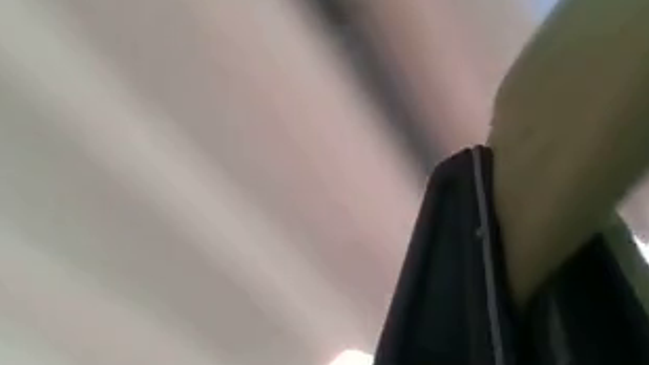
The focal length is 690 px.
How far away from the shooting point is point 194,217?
850 mm

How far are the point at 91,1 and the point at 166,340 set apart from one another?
0.535m

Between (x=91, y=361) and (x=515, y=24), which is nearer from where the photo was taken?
(x=515, y=24)

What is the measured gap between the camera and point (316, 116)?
0.794 meters

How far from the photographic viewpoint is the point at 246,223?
87.2cm

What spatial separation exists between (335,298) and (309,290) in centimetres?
4.6

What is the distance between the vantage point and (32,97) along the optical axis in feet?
2.340

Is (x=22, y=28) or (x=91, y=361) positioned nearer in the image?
(x=22, y=28)

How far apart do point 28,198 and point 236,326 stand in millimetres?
348

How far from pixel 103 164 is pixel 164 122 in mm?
91

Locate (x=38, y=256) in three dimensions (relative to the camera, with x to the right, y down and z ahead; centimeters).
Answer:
(-32.2, 8.7, 85.4)

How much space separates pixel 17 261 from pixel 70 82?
26.5 cm

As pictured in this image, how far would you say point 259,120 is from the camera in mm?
775

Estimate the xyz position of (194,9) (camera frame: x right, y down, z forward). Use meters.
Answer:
(-0.119, -0.162, 0.681)

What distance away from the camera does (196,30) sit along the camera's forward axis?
2.261 ft

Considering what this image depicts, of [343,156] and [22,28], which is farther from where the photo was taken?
[343,156]

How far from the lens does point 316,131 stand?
0.808m

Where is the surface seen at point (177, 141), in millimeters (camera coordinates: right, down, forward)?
(-150, -42, 760)

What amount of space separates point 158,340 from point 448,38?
0.583 m

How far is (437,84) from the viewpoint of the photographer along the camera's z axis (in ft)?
2.575

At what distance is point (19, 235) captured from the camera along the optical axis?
825 millimetres
